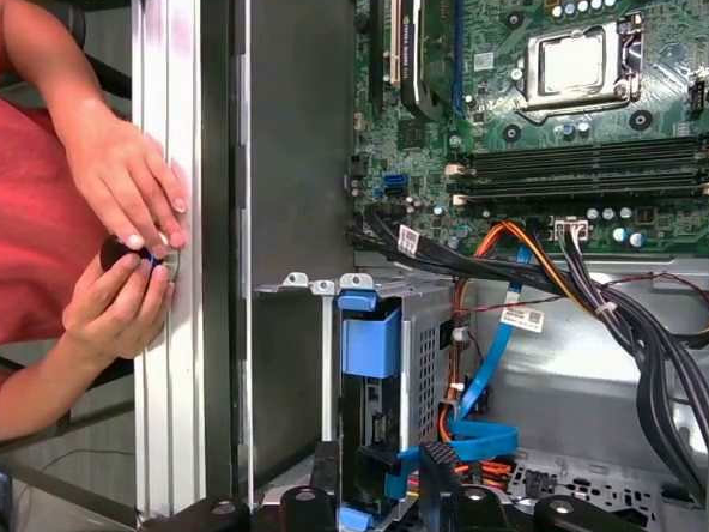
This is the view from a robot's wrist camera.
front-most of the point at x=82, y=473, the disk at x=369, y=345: The disk at x=369, y=345.
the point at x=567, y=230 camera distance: 28.5 centimetres.
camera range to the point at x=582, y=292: 25.7 centimetres.
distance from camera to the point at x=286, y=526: 9.3 centimetres.
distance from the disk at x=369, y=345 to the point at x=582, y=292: 12.4 centimetres.
